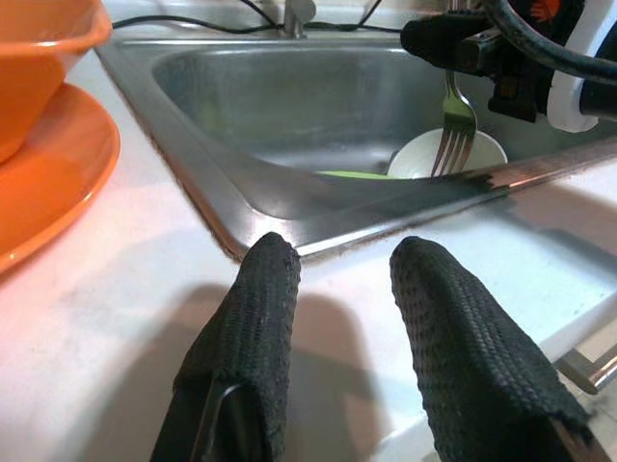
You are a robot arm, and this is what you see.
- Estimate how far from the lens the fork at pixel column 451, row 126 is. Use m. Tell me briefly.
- Looks like 0.254 metres.
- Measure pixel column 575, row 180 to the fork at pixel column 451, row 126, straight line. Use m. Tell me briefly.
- Looks like 0.084 metres.
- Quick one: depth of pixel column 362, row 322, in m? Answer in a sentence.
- Pixel column 362, row 322 sits about 0.129 metres away.
